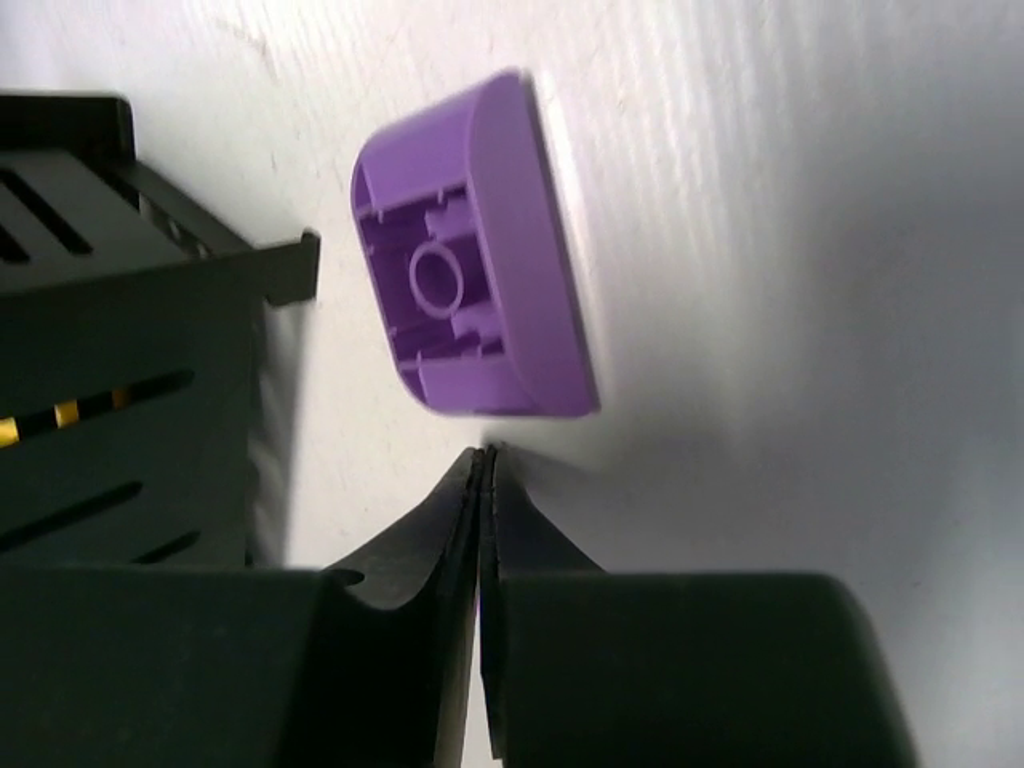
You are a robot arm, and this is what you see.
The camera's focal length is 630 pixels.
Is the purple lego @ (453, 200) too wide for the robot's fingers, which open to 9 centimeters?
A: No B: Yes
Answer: A
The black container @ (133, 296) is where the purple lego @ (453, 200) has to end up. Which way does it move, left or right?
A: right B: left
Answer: B
